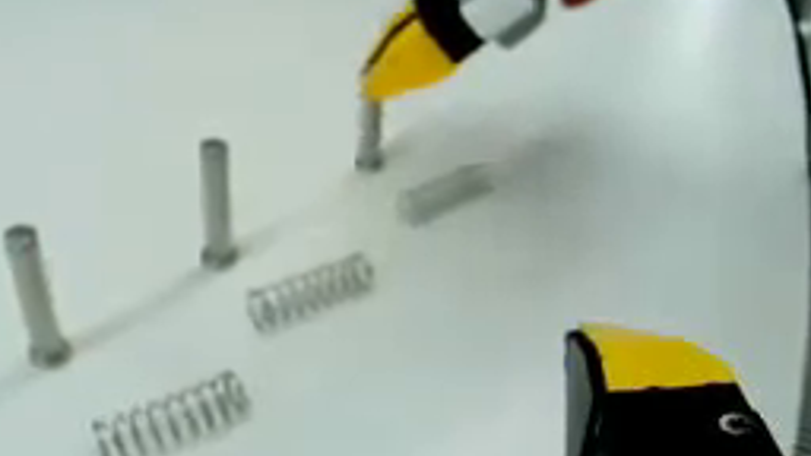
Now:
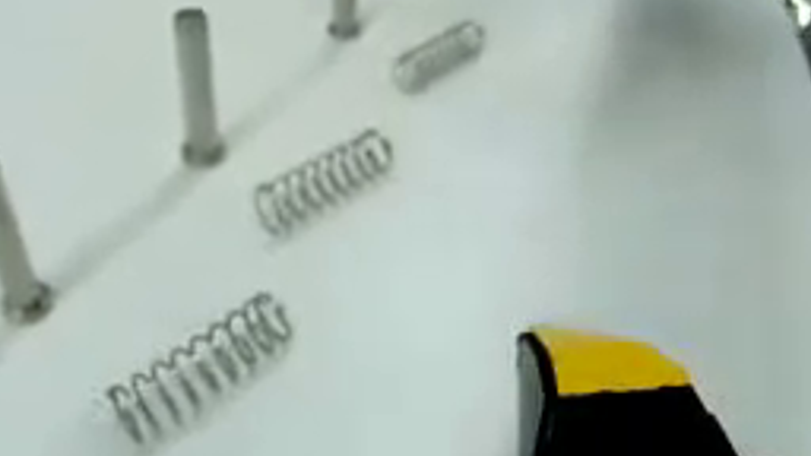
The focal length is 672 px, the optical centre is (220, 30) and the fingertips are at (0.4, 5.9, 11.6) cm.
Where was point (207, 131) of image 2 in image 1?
[223, 240]
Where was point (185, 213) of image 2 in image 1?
[196, 302]
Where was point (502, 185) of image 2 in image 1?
[485, 310]
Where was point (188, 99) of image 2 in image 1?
[209, 213]
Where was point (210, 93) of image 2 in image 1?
[227, 210]
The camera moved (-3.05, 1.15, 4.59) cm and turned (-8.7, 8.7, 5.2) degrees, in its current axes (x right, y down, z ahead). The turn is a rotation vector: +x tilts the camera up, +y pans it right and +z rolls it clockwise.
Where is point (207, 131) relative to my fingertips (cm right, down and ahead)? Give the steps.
Match in image 1: (223, 240)
Lens distortion: small
With the camera's turn undone = (223, 240) rotated by (8.7, -8.7, -5.2) degrees = (136, 137)
Shift in x = 136 - 207 = -71 px
Pixels from centre = 136 - 220 = -84 px
Depth = (focal length × move right - pixels from centre × move ahead) / shift = (672 × (-3.05) - (-84) × 4.59) / (-71) = (-2049.6 - (-385.56)) / (-71) = -1664.04 / (-71) = 23.4 cm
Right of the camera = (x - centre x) × depth / focal length = (207 - 220) × 23.4 / 672 = -0.5 cm
Down from the camera = (y - centre y) × depth / focal length = (131 - 30) × 23.4 / 672 = 3.5 cm
Offset = (right, down, depth) - fingertips = (-0.5, 3.5, 23.4) - (0.4, 5.9, 11.6) = (-0.9, -2.4, 11.8) cm
If I closed now, would that point be between the fingertips? no
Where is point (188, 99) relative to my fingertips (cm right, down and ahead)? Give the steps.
Match in image 1: (209, 213)
Lens distortion: small
With the camera's turn undone = (209, 213) rotated by (8.7, -8.7, -5.2) degrees = (120, 113)
Shift in x = 120 - 188 = -68 px
Pixels from centre = 120 - 220 = -100 px
Depth = (focal length × move right - pixels from centre × move ahead) / shift = (672 × (-3.05) - (-100) × 4.59) / (-68) = (-2049.6 - (-459)) / (-68) = -1590.6 / (-68) = 23.4 cm
Right of the camera = (x - centre x) × depth / focal length = (188 - 220) × 23.4 / 672 = -1.1 cm
Down from the camera = (y - centre y) × depth / focal length = (99 - 30) × 23.4 / 672 = 2.4 cm
Offset = (right, down, depth) - fingertips = (-1.1, 2.4, 23.4) - (0.4, 5.9, 11.6) = (-1.5, -3.5, 11.8) cm
If I closed now, would that point be between the fingertips? no
